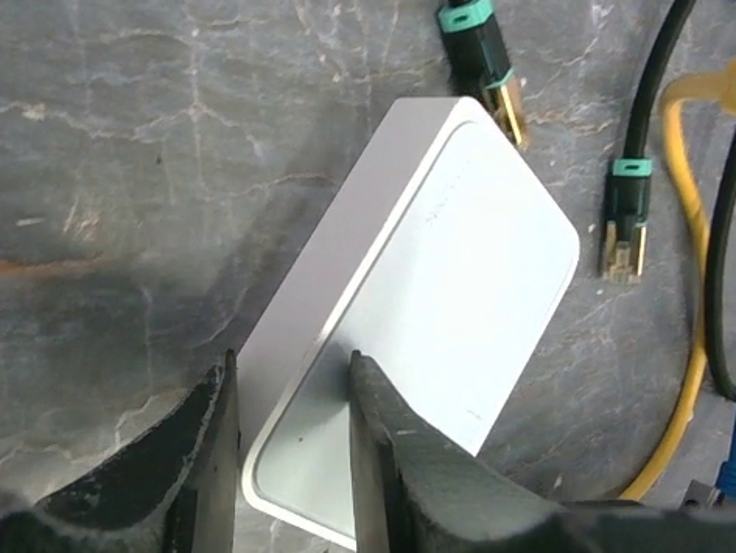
[request] Camera-to-point (301, 13) range? A rough figure will do. Write numbers in words.
[reply] One hundred forty-eight millimetres
[request] camera to point (95, 253) distance pls
A rough figure will do. Write numbers in words.
[reply] One hundred thirty millimetres
[request] In terms of distance from the camera, by what margin does point (73, 281) exceed point (147, 466)? A rough figure will do. Write numbers in words.
[reply] Forty-four millimetres
